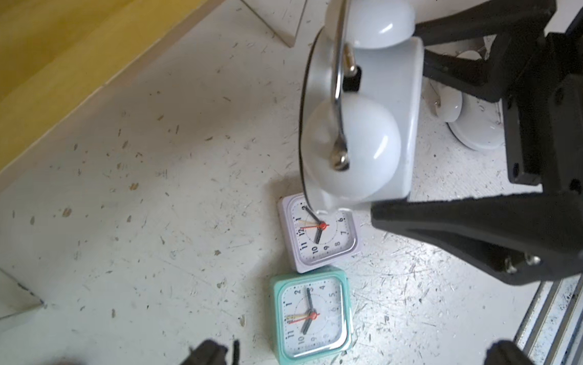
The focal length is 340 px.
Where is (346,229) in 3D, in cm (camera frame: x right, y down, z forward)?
(4.9, 3.7, 29.3)

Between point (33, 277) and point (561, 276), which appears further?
point (33, 277)

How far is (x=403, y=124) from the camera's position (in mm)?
122

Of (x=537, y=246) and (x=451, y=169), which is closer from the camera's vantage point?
(x=537, y=246)

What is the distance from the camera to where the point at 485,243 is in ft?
0.454

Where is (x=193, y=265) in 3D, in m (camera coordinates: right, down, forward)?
(-0.073, 0.061, 0.294)

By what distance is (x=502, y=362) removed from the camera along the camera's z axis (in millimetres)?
79

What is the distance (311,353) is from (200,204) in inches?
5.58

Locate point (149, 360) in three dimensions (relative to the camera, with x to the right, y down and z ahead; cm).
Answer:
(-9.8, 12.0, 28.0)

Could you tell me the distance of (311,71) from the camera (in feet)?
0.438

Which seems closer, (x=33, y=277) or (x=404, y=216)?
(x=404, y=216)

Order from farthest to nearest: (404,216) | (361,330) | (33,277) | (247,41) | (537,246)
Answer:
(247,41)
(361,330)
(33,277)
(404,216)
(537,246)

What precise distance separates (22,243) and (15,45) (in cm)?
18.1

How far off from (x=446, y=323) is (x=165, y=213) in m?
0.270

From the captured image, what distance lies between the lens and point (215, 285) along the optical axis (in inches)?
11.59

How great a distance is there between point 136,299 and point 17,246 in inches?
3.28

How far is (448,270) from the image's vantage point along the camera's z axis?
325mm

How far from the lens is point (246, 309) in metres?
0.295

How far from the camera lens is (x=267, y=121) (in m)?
0.321

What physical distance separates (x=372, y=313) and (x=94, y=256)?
0.224 metres

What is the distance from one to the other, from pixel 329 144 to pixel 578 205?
8.5 cm

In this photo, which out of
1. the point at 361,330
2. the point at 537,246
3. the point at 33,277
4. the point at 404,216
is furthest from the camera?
the point at 361,330

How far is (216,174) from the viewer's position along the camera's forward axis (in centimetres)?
30.7
